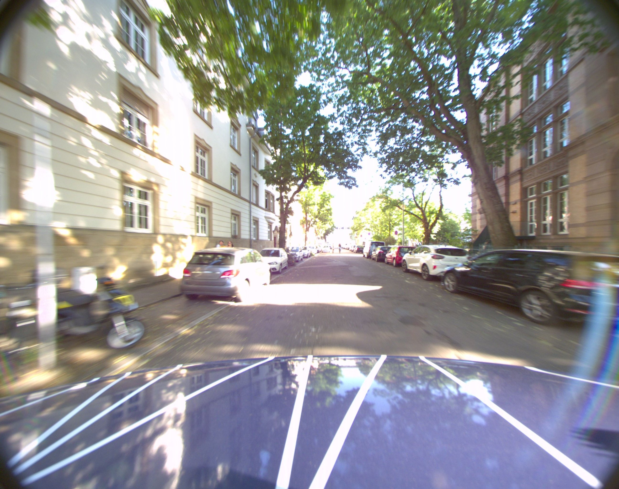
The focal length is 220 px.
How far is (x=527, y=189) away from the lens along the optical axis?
15521 millimetres

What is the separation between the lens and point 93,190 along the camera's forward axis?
20.8 feet

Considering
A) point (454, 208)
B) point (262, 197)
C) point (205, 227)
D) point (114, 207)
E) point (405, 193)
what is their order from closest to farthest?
1. point (114, 207)
2. point (205, 227)
3. point (262, 197)
4. point (405, 193)
5. point (454, 208)

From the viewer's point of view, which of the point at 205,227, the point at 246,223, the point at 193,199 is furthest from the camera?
the point at 246,223

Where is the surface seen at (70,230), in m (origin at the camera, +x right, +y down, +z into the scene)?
(-6.38, -0.45, 5.76)

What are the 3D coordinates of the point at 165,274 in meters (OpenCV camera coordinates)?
(-5.94, 1.11, 8.90)

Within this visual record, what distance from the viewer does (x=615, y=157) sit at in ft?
31.0

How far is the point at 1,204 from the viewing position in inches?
182

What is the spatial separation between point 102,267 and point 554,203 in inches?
875

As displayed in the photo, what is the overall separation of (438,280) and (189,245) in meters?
11.8

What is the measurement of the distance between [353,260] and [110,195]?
1693 centimetres

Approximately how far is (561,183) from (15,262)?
23253 mm

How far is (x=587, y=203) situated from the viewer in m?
10.8

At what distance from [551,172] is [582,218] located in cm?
376

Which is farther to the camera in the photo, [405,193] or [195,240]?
[405,193]

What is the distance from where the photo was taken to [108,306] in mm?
3358

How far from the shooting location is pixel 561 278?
399 cm

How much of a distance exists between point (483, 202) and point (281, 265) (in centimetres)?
1155

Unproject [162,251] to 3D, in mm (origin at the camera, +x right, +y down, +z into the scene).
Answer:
(-5971, 190, 8766)

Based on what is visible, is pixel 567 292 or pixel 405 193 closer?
pixel 567 292

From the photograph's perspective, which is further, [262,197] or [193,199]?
[262,197]

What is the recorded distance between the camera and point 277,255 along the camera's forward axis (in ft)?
42.8

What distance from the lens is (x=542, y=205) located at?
46.8ft
